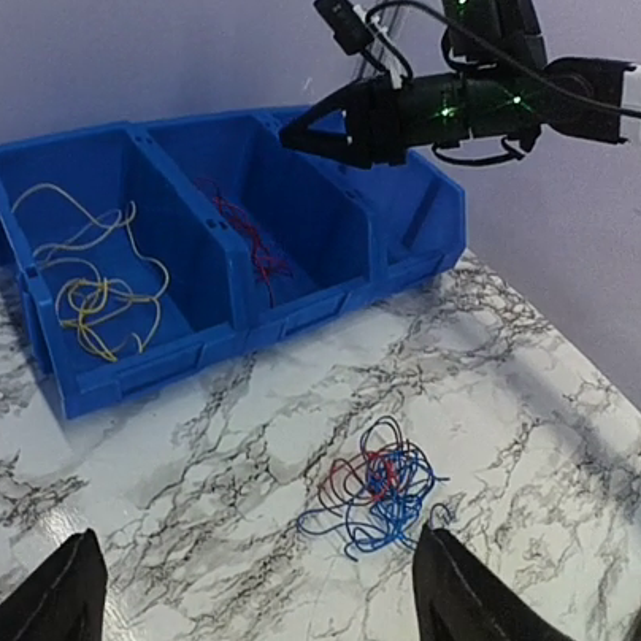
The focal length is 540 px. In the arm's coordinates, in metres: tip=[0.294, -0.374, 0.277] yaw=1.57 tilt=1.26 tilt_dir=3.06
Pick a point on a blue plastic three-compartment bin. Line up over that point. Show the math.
Blue plastic three-compartment bin: at (359, 237)
Where the gripper would land: below the picture
Error right in the picture ≈ 0.140 m
Error up in the picture ≈ 0.355 m
Picture right, in the arm's axes = (cos(yaw), sin(yaw)) = (cos(1.57), sin(1.57)) = (0.001, 1.000)
Picture up, in the arm's axes = (-sin(yaw), cos(yaw)) = (-1.000, 0.001)
Move = error right × picture right + error up × picture up = 0.140 × (0.001, 1.000) + 0.355 × (-1.000, 0.001) = (-0.355, 0.140) m
Goal = tip + move = (0.294, -0.374) + (-0.355, 0.140) = (-0.061, -0.234) m
Length of the move = √((-0.355)² + 0.140²) = 0.382 m
Lined up before the move (within 0.02 m)? 0.382 ≥ 0.02, so no
